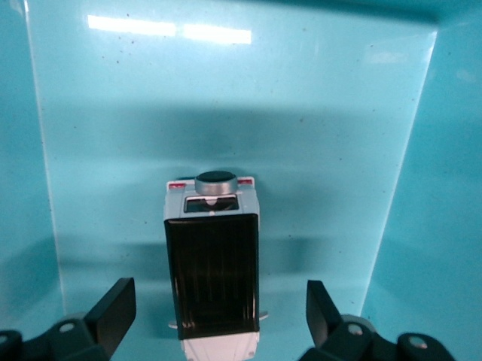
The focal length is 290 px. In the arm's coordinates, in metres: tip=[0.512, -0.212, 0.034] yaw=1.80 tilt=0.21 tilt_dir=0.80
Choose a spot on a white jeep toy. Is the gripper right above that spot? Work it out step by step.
White jeep toy: pixel (214, 262)
Spot straight below the gripper: (223, 287)
Gap right in the image ~ -0.004 m
Gap up in the image ~ 0.027 m
Image right, in the arm's axes = (cos(yaw), sin(yaw)) = (cos(1.80), sin(1.80)) = (-0.227, 0.974)
Image up, in the arm's axes = (-sin(yaw), cos(yaw)) = (-0.974, -0.227)
Move = gap right * image right + gap up * image up = -0.004 * (-0.227, 0.974) + 0.027 * (-0.974, -0.227) = (-0.025, -0.010) m
Target = tip + move = (0.512, -0.212) + (-0.025, -0.010) = (0.487, -0.222) m
Length of the move = sqrt((-0.025)**2 + (-0.010)**2) = 0.027 m
Lined up (within 0.02 m)? 0.027 >= 0.02, so no
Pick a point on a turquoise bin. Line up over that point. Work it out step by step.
Turquoise bin: pixel (226, 98)
Spot straight below the gripper: (223, 287)
Gap right in the image ~ 0.006 m
Gap up in the image ~ 0.102 m
Image right, in the arm's axes = (cos(yaw), sin(yaw)) = (cos(1.80), sin(1.80)) = (-0.227, 0.974)
Image up, in the arm's axes = (-sin(yaw), cos(yaw)) = (-0.974, -0.227)
Move = gap right * image right + gap up * image up = 0.006 * (-0.227, 0.974) + 0.102 * (-0.974, -0.227) = (-0.101, -0.017) m
Target = tip + move = (0.512, -0.212) + (-0.101, -0.017) = (0.411, -0.229) m
Length of the move = sqrt((-0.101)**2 + (-0.017)**2) = 0.102 m
Lined up before moving (within 0.02 m)? 0.102 >= 0.02, so no
